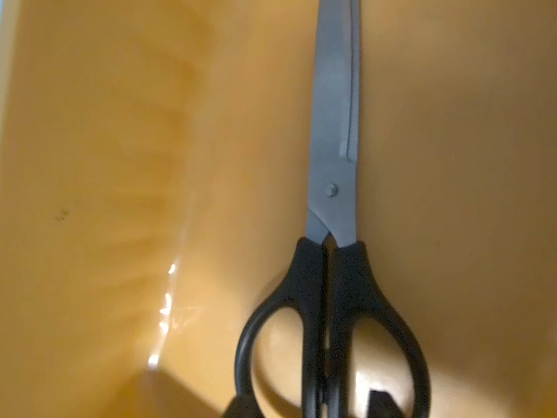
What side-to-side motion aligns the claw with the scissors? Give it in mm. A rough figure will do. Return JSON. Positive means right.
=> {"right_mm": 18}
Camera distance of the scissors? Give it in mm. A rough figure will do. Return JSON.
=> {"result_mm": 112}
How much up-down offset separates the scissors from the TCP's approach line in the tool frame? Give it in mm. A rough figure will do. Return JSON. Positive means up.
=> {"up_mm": 14}
